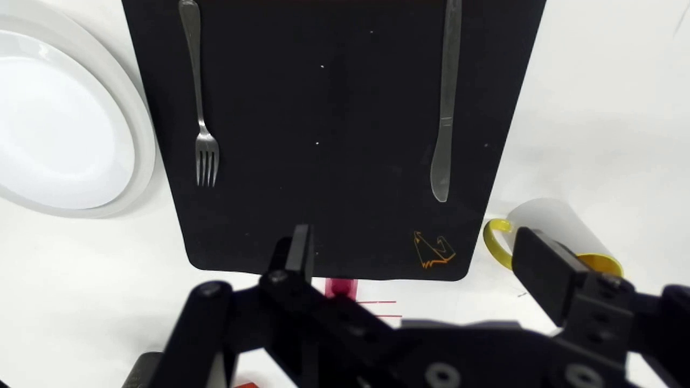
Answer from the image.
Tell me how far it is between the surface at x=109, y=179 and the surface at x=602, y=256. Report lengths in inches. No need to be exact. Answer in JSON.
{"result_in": 20}
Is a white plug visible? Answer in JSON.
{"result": false}
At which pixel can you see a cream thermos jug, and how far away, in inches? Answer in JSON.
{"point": null, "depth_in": null}
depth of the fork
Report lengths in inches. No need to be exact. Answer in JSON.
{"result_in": 16}
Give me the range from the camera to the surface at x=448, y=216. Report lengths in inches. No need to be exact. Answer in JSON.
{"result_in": 18}
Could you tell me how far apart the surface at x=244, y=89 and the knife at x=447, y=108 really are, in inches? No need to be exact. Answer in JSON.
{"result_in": 8}
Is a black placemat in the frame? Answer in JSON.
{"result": true}
